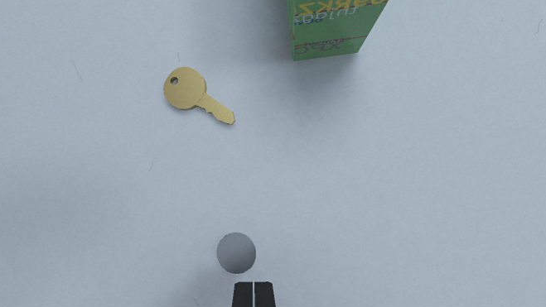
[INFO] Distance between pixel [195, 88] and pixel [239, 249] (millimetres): 77 mm
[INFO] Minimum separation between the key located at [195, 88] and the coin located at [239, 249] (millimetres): 49 mm
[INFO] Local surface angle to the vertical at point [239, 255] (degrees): 90 degrees
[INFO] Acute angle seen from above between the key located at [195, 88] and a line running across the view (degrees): 26 degrees
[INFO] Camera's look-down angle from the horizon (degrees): 86 degrees
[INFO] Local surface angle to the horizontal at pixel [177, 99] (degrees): 0 degrees
